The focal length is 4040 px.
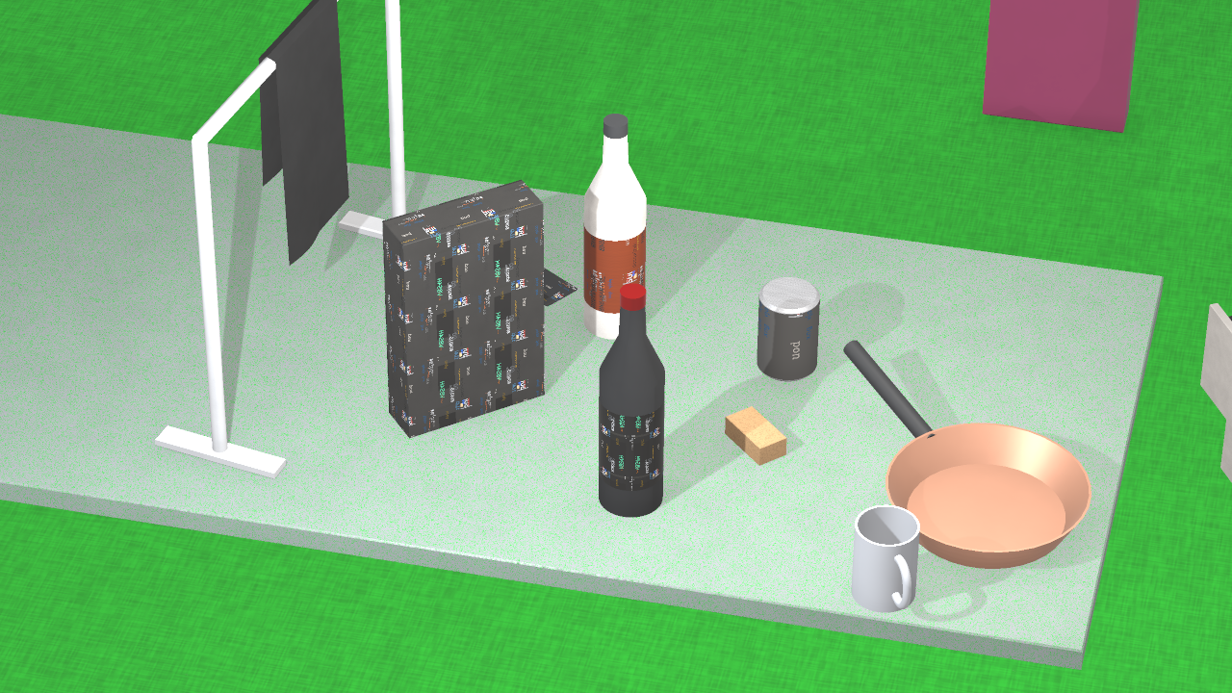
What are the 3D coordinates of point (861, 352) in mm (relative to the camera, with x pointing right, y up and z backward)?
(297, -8, -4871)

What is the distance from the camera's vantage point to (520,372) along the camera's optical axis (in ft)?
15.999

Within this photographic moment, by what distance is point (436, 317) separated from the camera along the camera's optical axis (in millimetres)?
4761

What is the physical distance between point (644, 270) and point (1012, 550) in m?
0.641

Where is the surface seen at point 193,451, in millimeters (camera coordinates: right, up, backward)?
(-503, -126, -4811)

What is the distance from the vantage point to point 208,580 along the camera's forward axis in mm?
5932

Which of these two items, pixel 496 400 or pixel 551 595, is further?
pixel 551 595

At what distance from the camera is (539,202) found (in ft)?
15.569

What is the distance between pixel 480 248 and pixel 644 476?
0.330 metres

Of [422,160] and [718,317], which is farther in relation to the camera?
[422,160]

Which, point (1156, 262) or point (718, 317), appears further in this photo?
point (1156, 262)

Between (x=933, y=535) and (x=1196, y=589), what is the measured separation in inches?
52.26

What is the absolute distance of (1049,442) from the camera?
4779mm

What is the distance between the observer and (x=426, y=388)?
15.800 feet

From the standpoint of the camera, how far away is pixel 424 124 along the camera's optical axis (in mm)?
6893

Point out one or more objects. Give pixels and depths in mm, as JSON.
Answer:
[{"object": "bottle", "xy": [631, 415], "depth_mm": 4640}]

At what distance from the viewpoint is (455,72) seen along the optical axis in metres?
7.023

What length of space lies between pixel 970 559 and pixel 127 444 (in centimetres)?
101.9
